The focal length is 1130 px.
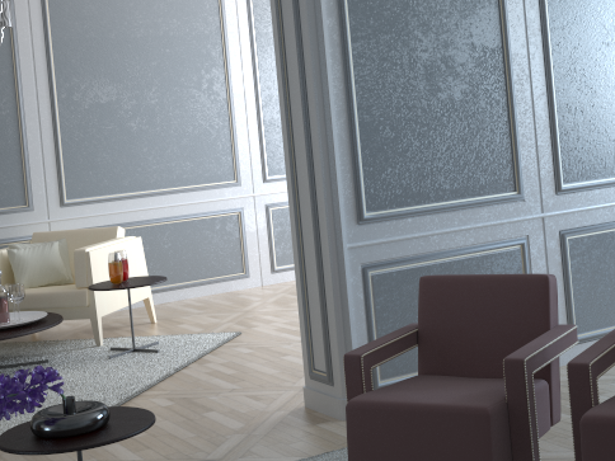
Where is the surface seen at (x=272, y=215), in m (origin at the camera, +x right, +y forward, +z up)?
(-0.25, 8.26, 0.11)

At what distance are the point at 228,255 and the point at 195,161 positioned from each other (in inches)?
28.1

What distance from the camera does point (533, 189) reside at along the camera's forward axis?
4779 mm

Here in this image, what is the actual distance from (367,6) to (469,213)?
3.14 ft

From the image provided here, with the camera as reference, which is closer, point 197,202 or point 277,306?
point 277,306

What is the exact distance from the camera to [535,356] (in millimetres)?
3129

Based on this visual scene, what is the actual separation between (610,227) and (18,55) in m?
4.16

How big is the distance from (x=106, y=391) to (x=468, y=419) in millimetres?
2646

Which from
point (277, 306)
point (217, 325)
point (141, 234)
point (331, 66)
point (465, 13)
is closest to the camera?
point (331, 66)

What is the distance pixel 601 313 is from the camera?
4986mm

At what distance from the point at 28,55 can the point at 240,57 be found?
150cm

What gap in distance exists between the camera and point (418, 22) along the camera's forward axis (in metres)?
4.48

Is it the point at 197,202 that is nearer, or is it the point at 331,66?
the point at 331,66

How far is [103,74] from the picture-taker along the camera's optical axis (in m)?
7.63

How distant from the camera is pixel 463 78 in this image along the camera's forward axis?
181 inches

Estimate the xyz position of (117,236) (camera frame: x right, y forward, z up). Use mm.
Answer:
(-1152, 7004, -32)

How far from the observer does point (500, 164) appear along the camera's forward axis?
15.4 ft

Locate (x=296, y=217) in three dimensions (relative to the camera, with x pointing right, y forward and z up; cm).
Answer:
(-4, 453, 5)

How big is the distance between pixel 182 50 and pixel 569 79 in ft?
12.1

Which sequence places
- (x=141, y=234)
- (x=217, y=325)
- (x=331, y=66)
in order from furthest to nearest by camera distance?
(x=141, y=234) → (x=217, y=325) → (x=331, y=66)

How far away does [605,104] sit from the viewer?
496cm

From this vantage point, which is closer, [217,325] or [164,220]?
[217,325]

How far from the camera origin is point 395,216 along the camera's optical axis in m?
4.46
